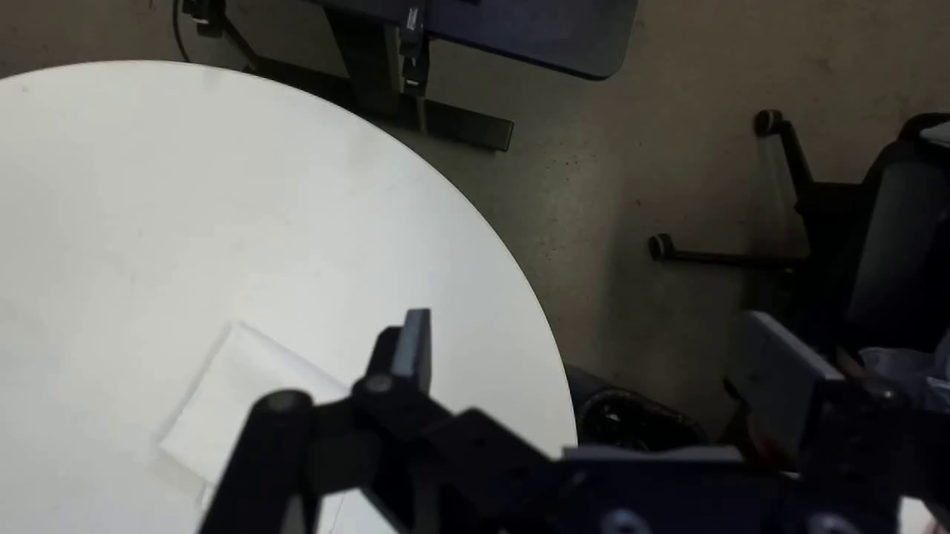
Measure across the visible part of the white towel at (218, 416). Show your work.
Real size ~ 17.1 cm
Edge pixels: (170, 456), (296, 354)
Size in the image = sqrt((296 - 170)**2 + (456 - 354)**2) = 162 px
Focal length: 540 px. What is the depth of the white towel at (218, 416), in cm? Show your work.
Distance = focal length * real size / size in the image = 540 * 17.1 / 162 = 57.0 cm
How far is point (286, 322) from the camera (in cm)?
57.7
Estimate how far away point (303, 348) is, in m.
0.579
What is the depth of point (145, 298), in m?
0.567
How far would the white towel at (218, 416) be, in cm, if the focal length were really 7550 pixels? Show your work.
Distance = focal length * real size / size in the image = 7550 * 17.1 / 162 = 796.9 cm
